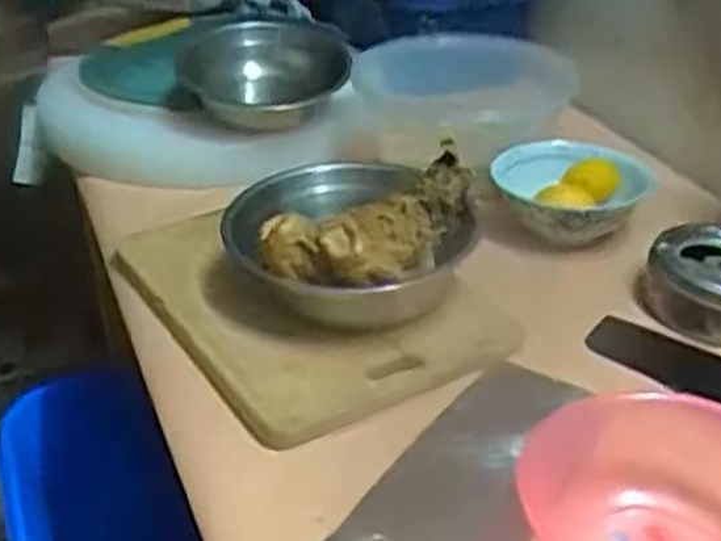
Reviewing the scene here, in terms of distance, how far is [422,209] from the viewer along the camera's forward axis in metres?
0.756

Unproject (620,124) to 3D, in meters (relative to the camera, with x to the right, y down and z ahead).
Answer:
(0.321, -0.181, 1.170)

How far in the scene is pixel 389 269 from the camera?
2.370 feet

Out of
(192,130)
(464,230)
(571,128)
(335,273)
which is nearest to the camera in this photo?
(335,273)

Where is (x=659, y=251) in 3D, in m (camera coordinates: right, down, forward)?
(0.255, -0.016, 0.805)

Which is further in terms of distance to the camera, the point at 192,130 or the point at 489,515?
the point at 192,130

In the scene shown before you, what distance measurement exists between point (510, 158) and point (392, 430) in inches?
14.95

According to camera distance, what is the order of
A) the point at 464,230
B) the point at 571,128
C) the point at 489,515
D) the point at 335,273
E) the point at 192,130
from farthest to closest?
the point at 571,128, the point at 192,130, the point at 464,230, the point at 335,273, the point at 489,515

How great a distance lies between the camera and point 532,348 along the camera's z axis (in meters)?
0.774

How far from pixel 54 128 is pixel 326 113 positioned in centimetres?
37.3

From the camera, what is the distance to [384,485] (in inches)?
24.71

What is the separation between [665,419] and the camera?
0.608 m

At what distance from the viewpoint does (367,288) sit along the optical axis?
0.722 meters

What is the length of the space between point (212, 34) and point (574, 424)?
691 millimetres

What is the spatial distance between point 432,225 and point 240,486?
252 millimetres

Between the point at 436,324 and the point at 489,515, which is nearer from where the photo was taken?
the point at 489,515

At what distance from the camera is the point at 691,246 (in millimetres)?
812

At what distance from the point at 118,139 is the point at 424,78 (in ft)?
1.236

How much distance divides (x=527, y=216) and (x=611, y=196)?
8.9 centimetres

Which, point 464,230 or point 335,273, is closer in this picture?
point 335,273

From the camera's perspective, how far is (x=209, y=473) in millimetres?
707

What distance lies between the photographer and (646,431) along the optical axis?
0.608 meters

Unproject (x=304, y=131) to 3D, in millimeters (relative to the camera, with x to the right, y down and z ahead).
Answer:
(-61, -150, 1020)
